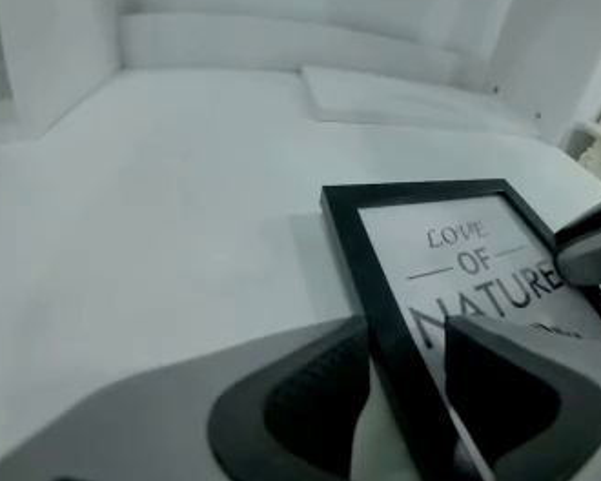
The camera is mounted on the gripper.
**Question:** what is distance between the surface at column 319, row 252 and the thin flat white slab at column 390, row 97
Give it in inches. Leave out the unit.
**Answer:** 11.1

**Question:** what is distance between the surface at column 574, row 274 and the surface at column 585, row 20
Give it in inches. Leave out the unit.
**Answer:** 18.5

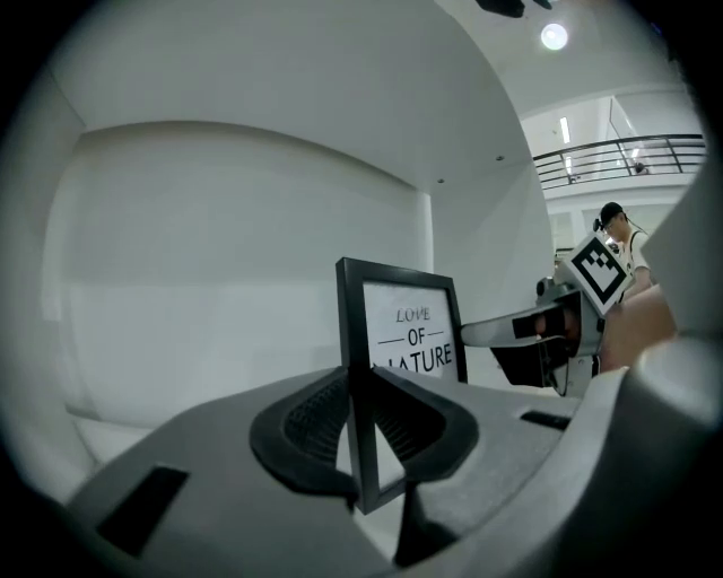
**Question:** what is distance between the surface at column 473, row 165 and the surface at column 363, row 128
Give it in inches. Leave out the unit.
**Answer:** 8.8

**Question:** what is distance between the surface at column 412, row 339 and the surface at column 385, row 146
Give it in inches. Leave out the unit.
**Answer:** 12.0

